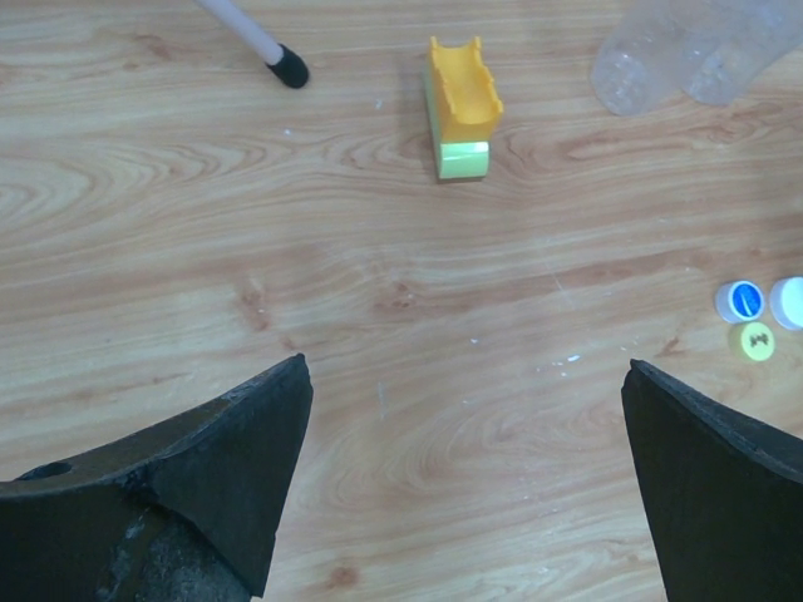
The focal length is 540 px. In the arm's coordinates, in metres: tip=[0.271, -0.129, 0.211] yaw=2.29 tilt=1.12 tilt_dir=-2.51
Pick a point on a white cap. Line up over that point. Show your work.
White cap: at (796, 300)
Going straight down, the gripper lands at: (403, 402)
Offset right in the image ~ 0.290 m
Offset up in the image ~ 0.081 m
Image right, in the arm's axes = (cos(yaw), sin(yaw)) = (cos(2.29), sin(2.29)) = (-0.659, 0.752)
Image up, in the arm's axes = (-sin(yaw), cos(yaw)) = (-0.752, -0.659)
Move = offset right * image right + offset up * image up = 0.290 * (-0.659, 0.752) + 0.081 * (-0.752, -0.659) = (-0.252, 0.165) m
Goal = tip + move = (0.271, -0.129) + (-0.252, 0.165) = (0.019, 0.036) m
Length of the move = sqrt((-0.252)**2 + 0.165**2) = 0.301 m
Lined up before moving (within 0.02 m)? 0.301 >= 0.02, so no
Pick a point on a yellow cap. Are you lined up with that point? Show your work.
Yellow cap: at (752, 335)
Going straight down, the gripper lands at: (403, 402)
Offset right in the image ~ 0.249 m
Offset up in the image ~ 0.053 m
Image right, in the arm's axes = (cos(yaw), sin(yaw)) = (cos(2.29), sin(2.29)) = (-0.659, 0.752)
Image up, in the arm's axes = (-sin(yaw), cos(yaw)) = (-0.752, -0.659)
Move = offset right * image right + offset up * image up = 0.249 * (-0.659, 0.752) + 0.053 * (-0.752, -0.659) = (-0.204, 0.152) m
Goal = tip + move = (0.271, -0.129) + (-0.204, 0.152) = (0.067, 0.023) m
Length of the move = sqrt((-0.204)**2 + 0.152**2) = 0.254 m
Lined up (within 0.02 m)? 0.254 >= 0.02, so no
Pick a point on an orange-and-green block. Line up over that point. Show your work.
Orange-and-green block: at (459, 82)
Going straight down, the gripper lands at: (403, 402)
Offset right in the image ~ 0.022 m
Offset up in the image ~ 0.195 m
Image right, in the arm's axes = (cos(yaw), sin(yaw)) = (cos(2.29), sin(2.29)) = (-0.659, 0.752)
Image up, in the arm's axes = (-sin(yaw), cos(yaw)) = (-0.752, -0.659)
Move = offset right * image right + offset up * image up = 0.022 * (-0.659, 0.752) + 0.195 * (-0.752, -0.659) = (-0.161, -0.112) m
Goal = tip + move = (0.271, -0.129) + (-0.161, -0.112) = (0.110, -0.241) m
Length of the move = sqrt((-0.161)**2 + (-0.112)**2) = 0.196 m
Lined up before moving (within 0.02 m)? 0.196 >= 0.02, so no
